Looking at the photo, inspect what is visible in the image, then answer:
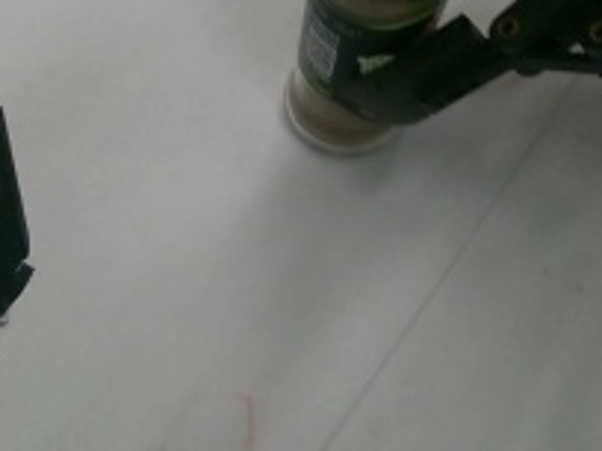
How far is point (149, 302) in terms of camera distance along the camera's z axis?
0.185m

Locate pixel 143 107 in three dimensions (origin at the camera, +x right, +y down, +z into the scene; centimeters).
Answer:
(-5.3, -4.0, 21.4)

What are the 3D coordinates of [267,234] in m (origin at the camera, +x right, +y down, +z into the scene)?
(-0.010, 0.003, 0.198)

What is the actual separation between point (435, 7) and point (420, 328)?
0.299ft

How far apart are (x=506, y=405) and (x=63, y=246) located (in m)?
0.136

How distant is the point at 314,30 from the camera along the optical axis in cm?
17.1

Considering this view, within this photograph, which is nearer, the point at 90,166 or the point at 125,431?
the point at 125,431

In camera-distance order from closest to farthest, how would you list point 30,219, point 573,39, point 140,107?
point 573,39 → point 30,219 → point 140,107

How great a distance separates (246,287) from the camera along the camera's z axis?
0.623ft

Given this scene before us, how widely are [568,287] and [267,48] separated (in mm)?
131

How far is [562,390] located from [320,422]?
0.071 meters

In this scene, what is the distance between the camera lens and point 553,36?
0.152 meters

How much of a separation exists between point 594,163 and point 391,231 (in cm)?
8.1

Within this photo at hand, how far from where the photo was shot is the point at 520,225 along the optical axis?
209mm

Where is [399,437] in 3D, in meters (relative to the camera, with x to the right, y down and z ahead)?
(0.027, 0.057, 0.176)

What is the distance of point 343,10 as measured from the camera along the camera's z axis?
0.155 meters

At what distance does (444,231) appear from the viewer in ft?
0.673

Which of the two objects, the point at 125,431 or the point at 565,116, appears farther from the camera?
the point at 565,116

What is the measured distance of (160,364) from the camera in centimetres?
17.8

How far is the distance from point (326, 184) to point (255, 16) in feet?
0.247

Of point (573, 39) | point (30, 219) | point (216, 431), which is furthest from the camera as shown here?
point (30, 219)

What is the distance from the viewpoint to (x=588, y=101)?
0.772 feet
